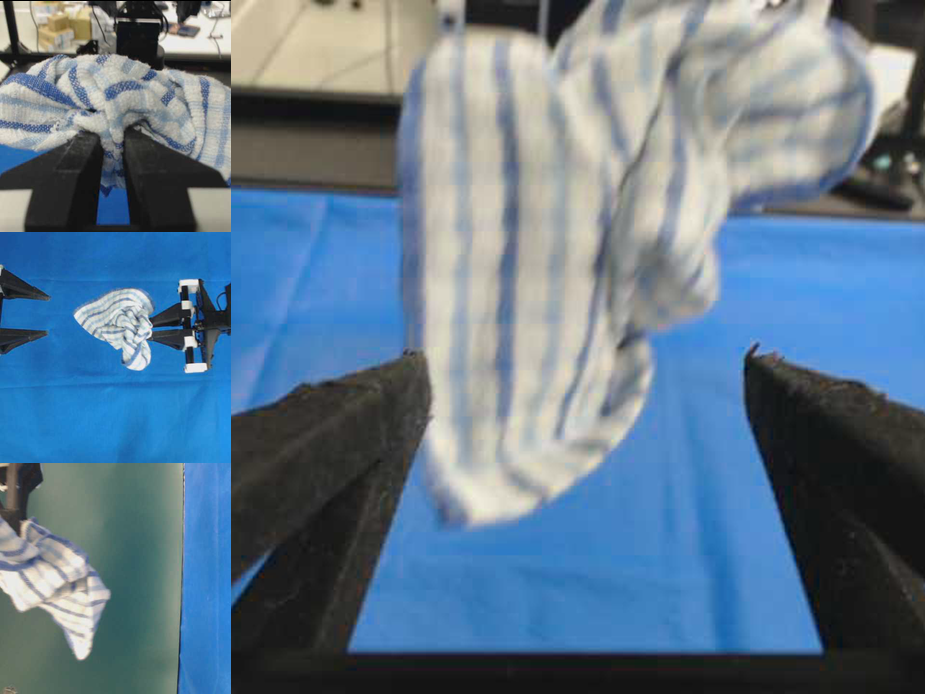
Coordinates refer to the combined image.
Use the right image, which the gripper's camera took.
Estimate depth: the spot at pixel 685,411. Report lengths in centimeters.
57.5cm
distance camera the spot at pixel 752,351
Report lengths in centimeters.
56.4cm
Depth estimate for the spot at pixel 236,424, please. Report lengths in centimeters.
11.8cm
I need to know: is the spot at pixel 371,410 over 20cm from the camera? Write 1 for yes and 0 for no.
0
